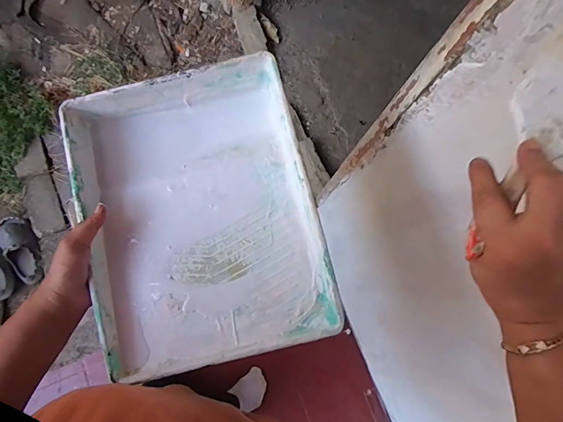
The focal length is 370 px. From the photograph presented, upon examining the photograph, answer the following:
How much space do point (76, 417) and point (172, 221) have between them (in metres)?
0.241

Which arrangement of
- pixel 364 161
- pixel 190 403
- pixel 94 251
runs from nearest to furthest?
pixel 190 403 < pixel 94 251 < pixel 364 161

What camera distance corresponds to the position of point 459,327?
85.8 centimetres

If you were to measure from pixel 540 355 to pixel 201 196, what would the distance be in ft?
1.241

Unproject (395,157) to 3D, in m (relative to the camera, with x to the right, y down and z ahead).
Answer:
(0.203, -0.096, 0.683)

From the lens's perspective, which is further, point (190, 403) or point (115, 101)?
point (115, 101)

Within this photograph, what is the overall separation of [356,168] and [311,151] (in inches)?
15.53

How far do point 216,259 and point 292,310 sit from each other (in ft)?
0.374

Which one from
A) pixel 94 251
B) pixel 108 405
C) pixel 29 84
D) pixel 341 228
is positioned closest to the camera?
pixel 108 405

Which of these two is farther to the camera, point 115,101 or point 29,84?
point 29,84

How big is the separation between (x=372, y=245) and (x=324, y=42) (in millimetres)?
836

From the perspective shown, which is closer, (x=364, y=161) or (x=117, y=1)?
(x=364, y=161)

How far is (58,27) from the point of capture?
3.996 ft

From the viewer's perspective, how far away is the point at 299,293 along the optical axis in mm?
460

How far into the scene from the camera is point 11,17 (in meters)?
1.175

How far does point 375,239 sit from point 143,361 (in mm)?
600

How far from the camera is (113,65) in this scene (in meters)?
1.259

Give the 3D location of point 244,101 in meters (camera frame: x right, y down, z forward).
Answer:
(-0.054, -0.156, 0.525)

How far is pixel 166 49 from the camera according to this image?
1.345 m

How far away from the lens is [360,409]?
1.217m

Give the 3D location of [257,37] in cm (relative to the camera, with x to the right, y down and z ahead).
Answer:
(-8.7, -61.1, 130.1)

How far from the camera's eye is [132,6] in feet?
4.239

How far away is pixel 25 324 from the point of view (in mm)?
386
